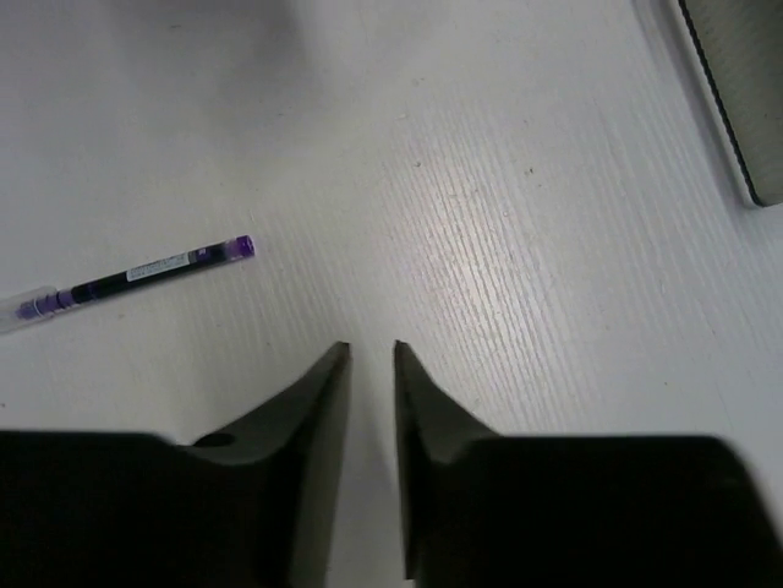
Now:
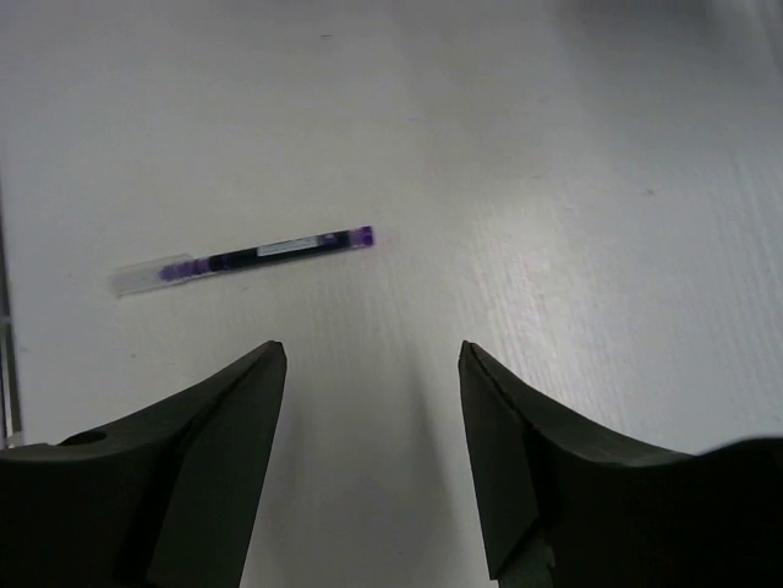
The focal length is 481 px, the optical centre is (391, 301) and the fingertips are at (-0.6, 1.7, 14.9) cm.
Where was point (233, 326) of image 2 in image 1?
[113, 359]
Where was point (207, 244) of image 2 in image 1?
[73, 274]
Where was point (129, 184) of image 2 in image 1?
out of view
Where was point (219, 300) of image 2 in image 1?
[93, 333]
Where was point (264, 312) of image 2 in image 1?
[145, 340]
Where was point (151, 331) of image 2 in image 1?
[19, 376]
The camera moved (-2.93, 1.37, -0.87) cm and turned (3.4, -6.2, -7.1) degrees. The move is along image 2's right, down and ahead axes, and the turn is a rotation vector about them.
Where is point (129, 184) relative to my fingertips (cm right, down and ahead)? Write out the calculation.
In image 1: out of view, so can't triangulate
Estimated depth ≈ 26.2 cm
Right of the camera ≈ -14.5 cm
Down from the camera ≈ -6.4 cm
From the fingertips = (right, down, depth) - fingertips = (-14.5, -6.4, 26.2) - (-0.6, 1.7, 14.9) = (-13.9, -8.1, 11.3) cm
Between the fingers? no
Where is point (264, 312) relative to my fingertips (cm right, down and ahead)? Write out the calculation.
In image 1: (145, 340)
Lens distortion: small
Corrected for the turn = (145, 340) rotated by (-3.4, 6.2, 7.1) degrees = (202, 340)
Shift in x = 202 - 264 = -62 px
Pixels from centre = 202 - 391 = -189 px
Depth = (focal length × move right - pixels from centre × move ahead) / shift = (481 × (-2.93) - (-189) × (-0.87)) / (-62) = (-1409.33 - 164.43) / (-62) = -1573.76 / (-62) = 25.4 cm
Right of the camera = (x - centre x) × depth / focal length = (264 - 391) × 25.4 / 481 = -6.7 cm
Down from the camera = (y - centre y) × depth / focal length = (312 - 301) × 25.4 / 481 = 0.6 cm
From the fingertips = (right, down, depth) - fingertips = (-6.7, 0.6, 25.4) - (-0.6, 1.7, 14.9) = (-6.1, -1.1, 10.5) cm
Between the fingers? no
